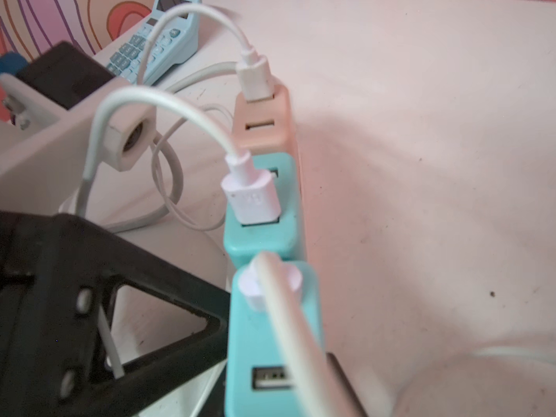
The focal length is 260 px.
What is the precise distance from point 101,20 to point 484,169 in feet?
2.052

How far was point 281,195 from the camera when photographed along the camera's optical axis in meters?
0.090

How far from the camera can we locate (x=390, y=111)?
195mm

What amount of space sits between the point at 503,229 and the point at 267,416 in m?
0.141

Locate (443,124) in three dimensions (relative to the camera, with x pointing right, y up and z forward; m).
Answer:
(0.110, 0.052, 0.175)

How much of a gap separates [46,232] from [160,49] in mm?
315

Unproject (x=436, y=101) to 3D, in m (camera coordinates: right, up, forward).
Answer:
(0.113, 0.071, 0.187)

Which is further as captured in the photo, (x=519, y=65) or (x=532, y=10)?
(x=532, y=10)

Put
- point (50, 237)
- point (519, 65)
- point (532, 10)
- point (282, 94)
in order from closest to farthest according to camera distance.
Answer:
point (50, 237) → point (282, 94) → point (519, 65) → point (532, 10)

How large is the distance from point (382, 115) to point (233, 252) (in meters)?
0.165

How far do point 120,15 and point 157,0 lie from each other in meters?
0.176

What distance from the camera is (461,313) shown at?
11.7 centimetres

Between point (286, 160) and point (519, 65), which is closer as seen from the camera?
point (286, 160)

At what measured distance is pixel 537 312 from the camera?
0.109 m

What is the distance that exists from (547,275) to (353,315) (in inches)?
3.49

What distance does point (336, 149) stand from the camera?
0.192 metres

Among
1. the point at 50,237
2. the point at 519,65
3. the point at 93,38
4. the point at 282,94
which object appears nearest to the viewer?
the point at 50,237

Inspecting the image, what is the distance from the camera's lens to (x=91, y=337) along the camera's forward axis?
0.252 feet

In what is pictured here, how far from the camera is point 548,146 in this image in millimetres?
145

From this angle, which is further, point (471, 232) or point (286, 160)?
point (471, 232)

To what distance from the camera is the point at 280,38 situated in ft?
0.997

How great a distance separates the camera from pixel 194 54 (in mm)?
350

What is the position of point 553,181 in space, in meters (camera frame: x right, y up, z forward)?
(0.145, 0.013, 0.134)
